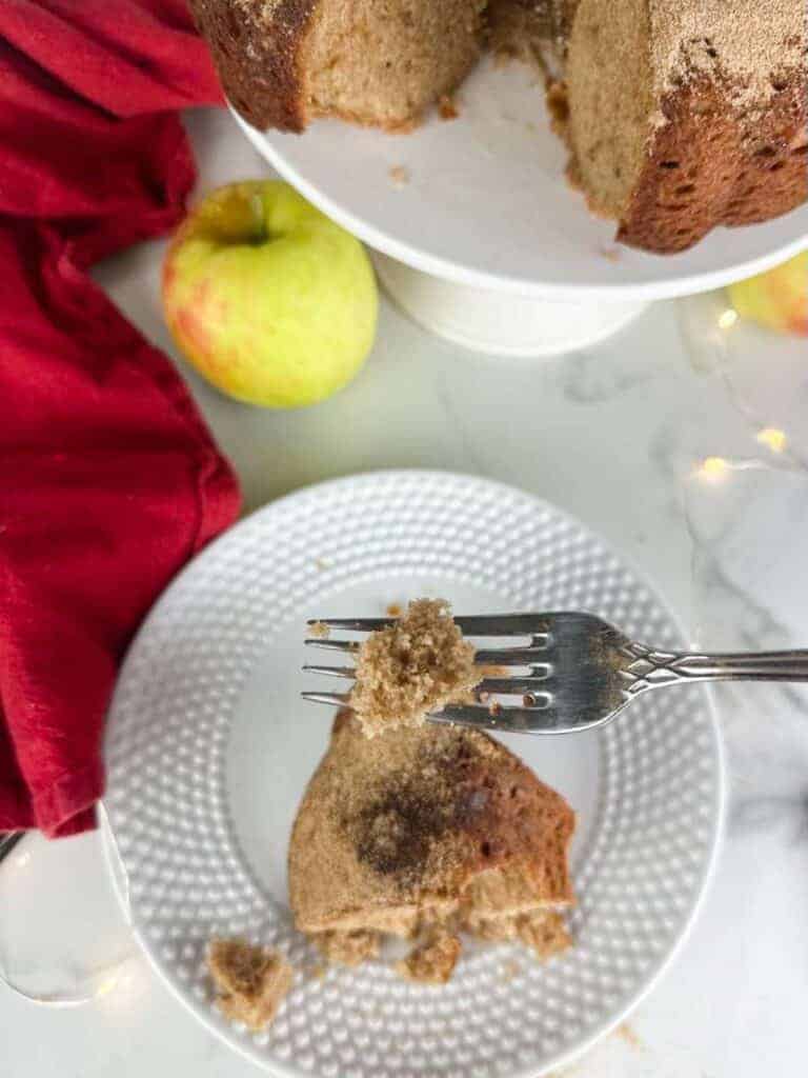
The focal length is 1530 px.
**open gripper how much for the green and yellow apple at pixel (268, 297)?**
approx. 68 millimeters

**Quick check: width of the bundt cake at pixel (427, 843)?**
approx. 73 millimeters

**Quick one: depth of the bundt cake at pixel (427, 843)?**
approx. 401 millimeters

**What's the camera depth reading for the green and yellow apple at pixel (268, 297)?**
approx. 440 millimeters

